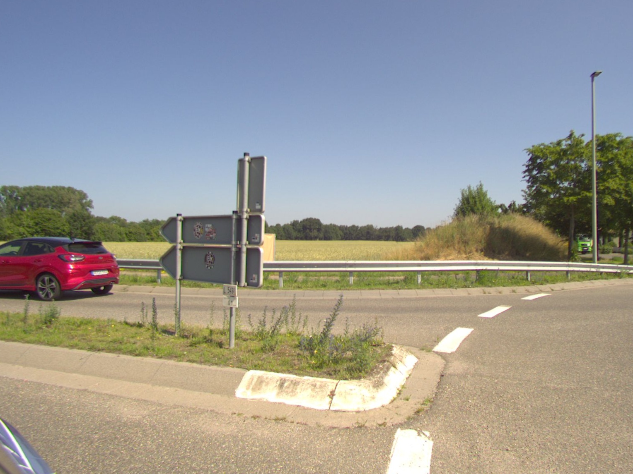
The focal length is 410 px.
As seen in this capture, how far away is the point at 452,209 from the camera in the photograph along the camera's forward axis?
1720 inches

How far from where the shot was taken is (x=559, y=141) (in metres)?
24.1

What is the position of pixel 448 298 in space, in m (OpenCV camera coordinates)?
(3.45, 1.56, 10.60)

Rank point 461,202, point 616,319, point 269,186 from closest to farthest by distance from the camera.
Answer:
point 269,186, point 616,319, point 461,202

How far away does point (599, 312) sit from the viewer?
7.81 meters

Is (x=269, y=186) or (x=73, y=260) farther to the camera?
(x=73, y=260)

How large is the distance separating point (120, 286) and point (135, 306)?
991 millimetres

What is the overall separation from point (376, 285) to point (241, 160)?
774 cm

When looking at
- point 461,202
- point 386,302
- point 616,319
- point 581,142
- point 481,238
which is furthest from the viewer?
point 461,202

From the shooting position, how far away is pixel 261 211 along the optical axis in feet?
15.4

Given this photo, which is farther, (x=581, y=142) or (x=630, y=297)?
(x=581, y=142)

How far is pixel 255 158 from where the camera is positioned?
4.73 meters

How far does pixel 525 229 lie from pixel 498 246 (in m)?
6.70

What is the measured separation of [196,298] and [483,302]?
7.30 meters

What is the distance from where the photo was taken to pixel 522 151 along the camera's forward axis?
24.7 meters

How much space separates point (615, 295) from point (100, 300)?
1334 cm

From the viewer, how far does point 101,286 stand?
1000 cm

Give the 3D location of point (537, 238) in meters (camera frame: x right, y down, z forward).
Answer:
(14.72, 0.13, 26.72)

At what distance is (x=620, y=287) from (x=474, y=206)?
99.5ft

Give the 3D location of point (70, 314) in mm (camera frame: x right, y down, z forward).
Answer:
(-4891, 1498, 8571)

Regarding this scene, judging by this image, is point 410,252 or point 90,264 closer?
point 90,264

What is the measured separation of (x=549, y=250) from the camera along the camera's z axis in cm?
2667

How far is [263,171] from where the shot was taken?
467cm
